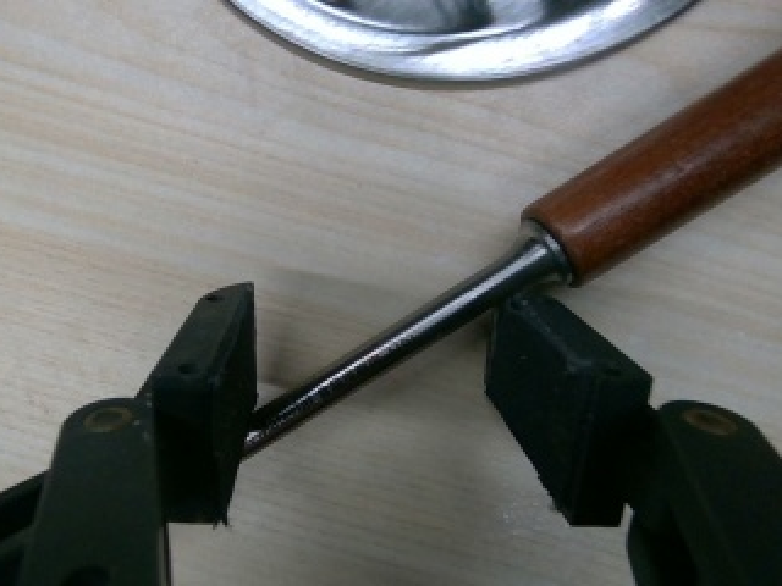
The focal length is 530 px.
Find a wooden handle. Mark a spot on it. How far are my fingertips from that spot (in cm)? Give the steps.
Where the fingertips would meet: at (368, 323), depth ≈ 11.2 cm
Wooden handle: at (775, 111), depth ≈ 9.0 cm
Forward = object depth - fingertip depth = 9.0 - 11.2 = -2.2 cm
Right of the fingertips ≈ 6.8 cm
Down from the fingertips ≈ -3.7 cm
Distance = √(forward² + right² + down²) = √((-2.2)² + 6.8² + (-3.7)²) = 8.0 cm
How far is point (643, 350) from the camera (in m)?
0.109
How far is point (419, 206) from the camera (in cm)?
11.2
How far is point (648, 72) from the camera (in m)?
0.108
